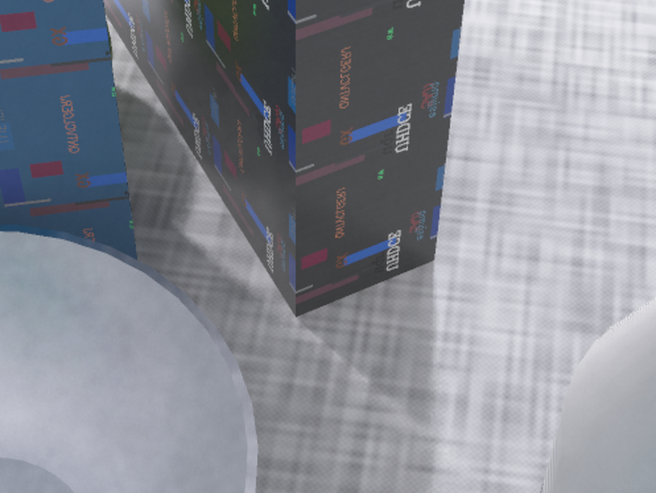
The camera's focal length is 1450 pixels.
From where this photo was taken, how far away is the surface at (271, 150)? 48.4 cm
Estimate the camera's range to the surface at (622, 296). 53.8 cm
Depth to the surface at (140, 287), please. 46.9 cm
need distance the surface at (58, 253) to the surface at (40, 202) 2.4 cm
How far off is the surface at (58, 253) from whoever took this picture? 47.6 cm
